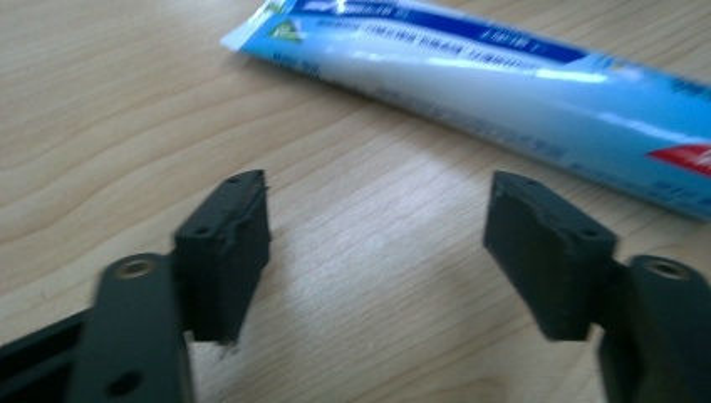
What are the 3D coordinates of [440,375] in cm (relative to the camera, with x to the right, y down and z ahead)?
(2.4, 5.0, 10.5)

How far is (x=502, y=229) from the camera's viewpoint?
9.1 cm

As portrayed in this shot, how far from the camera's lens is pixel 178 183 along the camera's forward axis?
0.411ft

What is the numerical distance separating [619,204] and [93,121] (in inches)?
7.67

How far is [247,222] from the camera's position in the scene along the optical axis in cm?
8.1

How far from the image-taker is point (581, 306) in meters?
0.071

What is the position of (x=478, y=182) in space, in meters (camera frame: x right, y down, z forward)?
(0.044, -0.007, 0.131)

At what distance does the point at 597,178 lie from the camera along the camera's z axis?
0.122 metres

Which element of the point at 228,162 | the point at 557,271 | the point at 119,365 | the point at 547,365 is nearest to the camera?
the point at 119,365

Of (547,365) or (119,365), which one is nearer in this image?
(119,365)

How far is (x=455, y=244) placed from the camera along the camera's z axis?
0.121 meters

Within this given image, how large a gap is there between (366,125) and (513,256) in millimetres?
75

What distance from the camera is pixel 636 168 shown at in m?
0.111

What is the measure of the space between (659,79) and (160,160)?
6.46 inches

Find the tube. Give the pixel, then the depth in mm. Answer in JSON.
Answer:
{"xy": [468, 79], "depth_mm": 118}

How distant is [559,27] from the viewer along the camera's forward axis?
0.544 feet

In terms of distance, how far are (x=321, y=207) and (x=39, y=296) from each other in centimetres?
8.9

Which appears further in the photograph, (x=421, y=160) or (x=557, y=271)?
(x=421, y=160)
